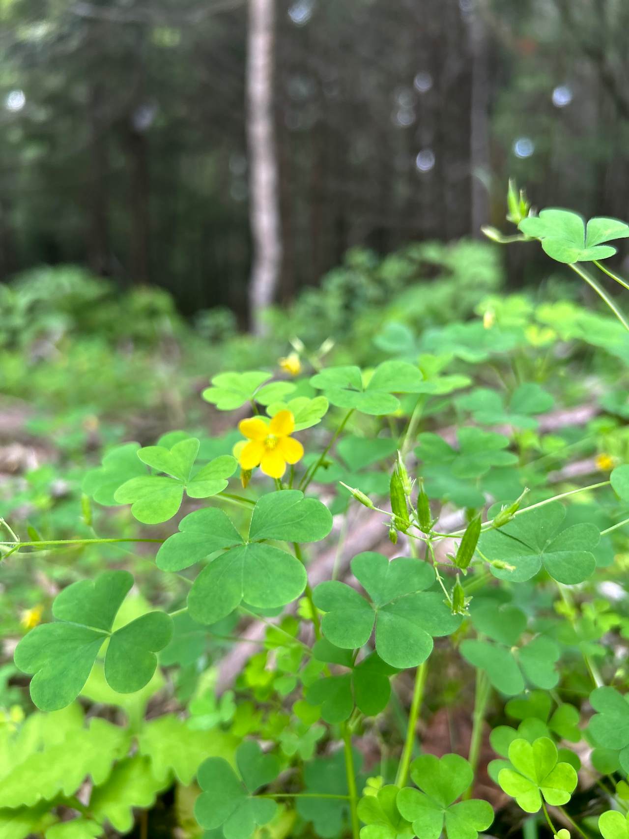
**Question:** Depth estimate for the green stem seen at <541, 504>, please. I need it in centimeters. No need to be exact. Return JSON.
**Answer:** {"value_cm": 9}

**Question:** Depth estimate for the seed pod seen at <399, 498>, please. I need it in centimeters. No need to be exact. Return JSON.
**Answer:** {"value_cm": 9}

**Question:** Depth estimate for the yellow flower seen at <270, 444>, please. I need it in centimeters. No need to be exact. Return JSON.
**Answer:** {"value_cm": 10}

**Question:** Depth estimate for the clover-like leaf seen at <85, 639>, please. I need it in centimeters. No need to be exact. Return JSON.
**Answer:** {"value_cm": 10}

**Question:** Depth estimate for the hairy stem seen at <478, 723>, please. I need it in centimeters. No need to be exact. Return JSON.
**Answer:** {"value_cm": 12}

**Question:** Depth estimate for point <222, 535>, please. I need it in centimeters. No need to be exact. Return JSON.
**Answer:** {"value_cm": 9}

